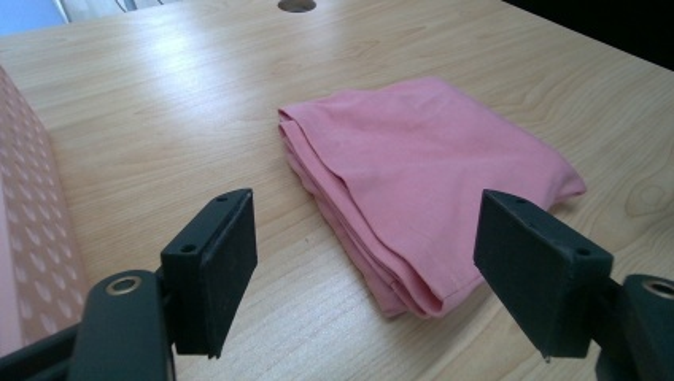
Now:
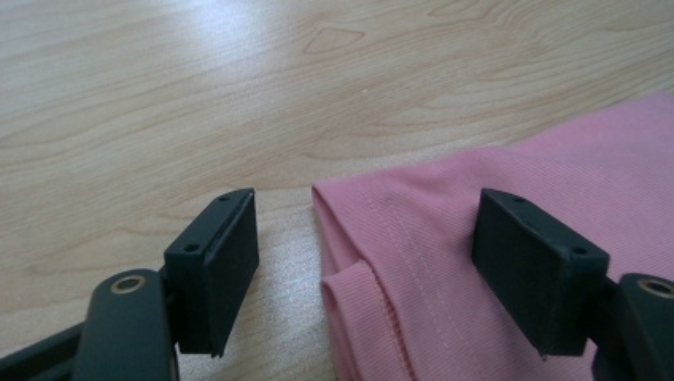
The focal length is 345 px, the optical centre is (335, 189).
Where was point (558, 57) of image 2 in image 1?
[394, 69]
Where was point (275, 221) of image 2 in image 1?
[262, 129]
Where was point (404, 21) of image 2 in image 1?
[320, 59]
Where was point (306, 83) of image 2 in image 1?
[273, 85]
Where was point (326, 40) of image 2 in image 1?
[282, 69]
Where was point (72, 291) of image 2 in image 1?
[181, 153]
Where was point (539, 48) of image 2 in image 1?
[386, 66]
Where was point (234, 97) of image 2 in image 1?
[241, 91]
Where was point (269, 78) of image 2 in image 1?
[256, 84]
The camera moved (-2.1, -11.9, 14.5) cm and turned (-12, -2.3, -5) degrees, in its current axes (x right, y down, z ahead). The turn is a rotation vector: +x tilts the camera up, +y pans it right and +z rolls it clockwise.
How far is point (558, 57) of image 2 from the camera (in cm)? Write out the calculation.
In image 1: (394, 69)
Lens distortion: small
With the camera's turn undone = (394, 69) rotated by (12, 2.3, 5) degrees = (430, -14)
Shift in x = 430 - 558 = -128 px
Pixels from centre = 430 - 335 = 95 px
Depth = (focal length * move right - pixels from centre * move ahead) / shift = (345 * (-2.1) - 95 * 14.5) / (-128) = (-724.5 - 1377.5) / (-128) = -2102 / (-128) = 16.4 cm
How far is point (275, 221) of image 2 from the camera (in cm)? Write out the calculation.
In image 1: (262, 129)
Lens distortion: small
With the camera's turn undone = (262, 129) rotated by (12, 2.3, 5) degrees = (281, 45)
Shift in y = 45 - 221 = -176 px
Pixels from centre = 45 - 189 = -144 px
Depth = (focal length * move down - pixels from centre * move ahead) / shift = (345 * (-11.9) - (-144) * 14.5) / (-176) = (-4105.5 - (-2088)) / (-176) = -2017.5 / (-176) = 11.5 cm
